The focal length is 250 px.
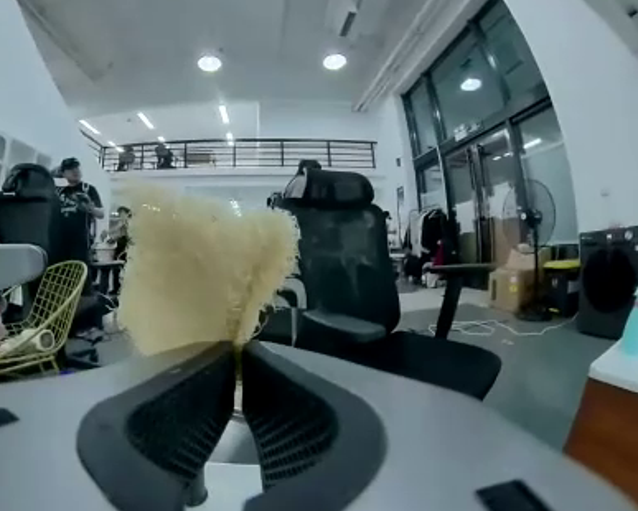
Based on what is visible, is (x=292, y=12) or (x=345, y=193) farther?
(x=292, y=12)

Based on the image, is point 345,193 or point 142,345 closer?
point 142,345

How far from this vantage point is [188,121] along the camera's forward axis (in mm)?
4904

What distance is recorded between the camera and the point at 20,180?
51.1 cm

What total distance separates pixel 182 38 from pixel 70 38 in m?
2.549

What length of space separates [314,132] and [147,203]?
608.2 cm

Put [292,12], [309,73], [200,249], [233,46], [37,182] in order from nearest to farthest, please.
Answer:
[200,249] → [37,182] → [292,12] → [233,46] → [309,73]

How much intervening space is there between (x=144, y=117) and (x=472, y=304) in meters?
7.503

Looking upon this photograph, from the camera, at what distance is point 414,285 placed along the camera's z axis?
450.7 centimetres

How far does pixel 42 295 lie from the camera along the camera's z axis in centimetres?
59.5

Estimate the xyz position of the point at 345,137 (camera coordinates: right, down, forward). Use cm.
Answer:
(72.0, -273.5, 559.8)

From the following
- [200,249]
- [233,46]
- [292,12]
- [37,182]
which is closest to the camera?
[200,249]

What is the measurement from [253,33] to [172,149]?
3.243 m

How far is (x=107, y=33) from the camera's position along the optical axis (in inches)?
100.58

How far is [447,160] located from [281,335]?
4539 millimetres

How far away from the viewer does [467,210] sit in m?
3.999

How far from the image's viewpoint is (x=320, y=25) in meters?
3.652

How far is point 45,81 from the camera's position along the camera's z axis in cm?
132.4

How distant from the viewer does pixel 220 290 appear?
3.92 inches

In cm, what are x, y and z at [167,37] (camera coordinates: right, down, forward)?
(-275.9, -439.1, 318.4)

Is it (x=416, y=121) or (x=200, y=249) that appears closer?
(x=200, y=249)

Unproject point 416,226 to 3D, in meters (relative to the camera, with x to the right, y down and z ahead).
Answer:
(1.766, -0.487, 4.570)

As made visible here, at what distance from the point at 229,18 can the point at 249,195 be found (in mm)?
3661
